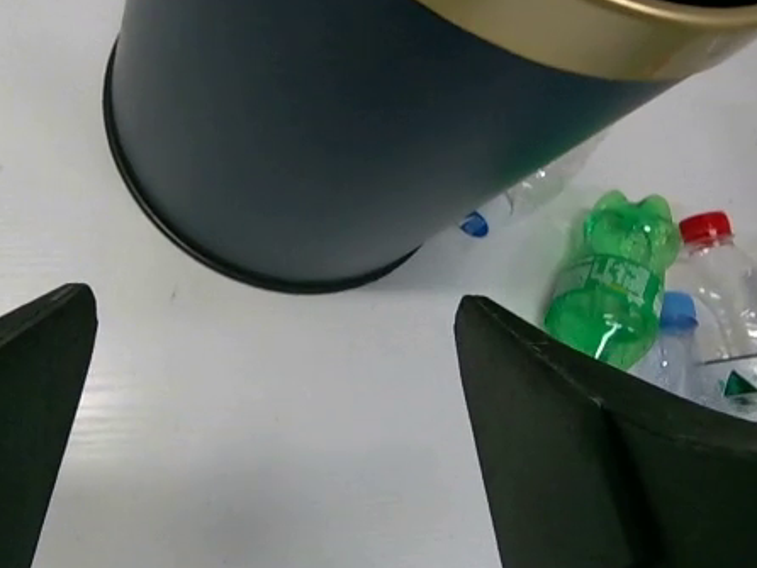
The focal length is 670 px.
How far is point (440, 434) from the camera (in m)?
0.39
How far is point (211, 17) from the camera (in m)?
0.22
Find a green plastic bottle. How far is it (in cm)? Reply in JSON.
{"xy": [610, 285], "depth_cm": 40.0}
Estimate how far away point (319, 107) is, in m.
0.22
